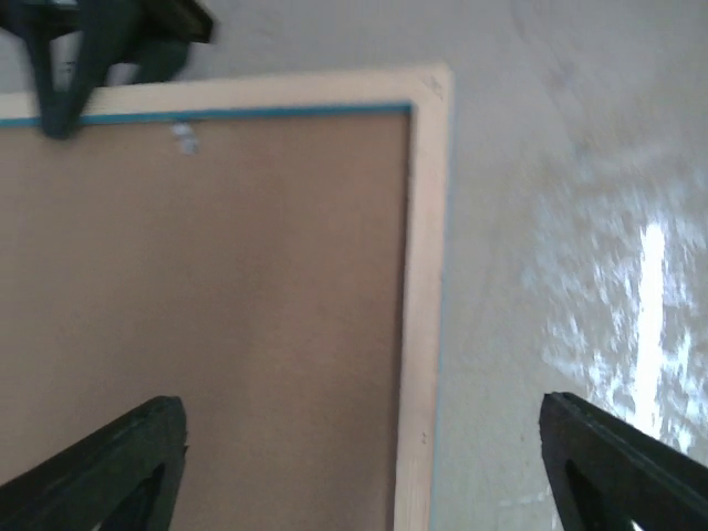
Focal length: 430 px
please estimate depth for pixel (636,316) roughly 23.3 cm
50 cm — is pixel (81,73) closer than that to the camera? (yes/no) yes
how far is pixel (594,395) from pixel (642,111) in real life roughly 17.6 cm
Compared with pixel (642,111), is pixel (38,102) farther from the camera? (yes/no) no
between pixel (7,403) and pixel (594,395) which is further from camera pixel (7,403)
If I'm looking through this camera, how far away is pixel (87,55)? roughly 20.7 cm
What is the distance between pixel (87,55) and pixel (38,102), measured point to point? roughly 3.8 cm
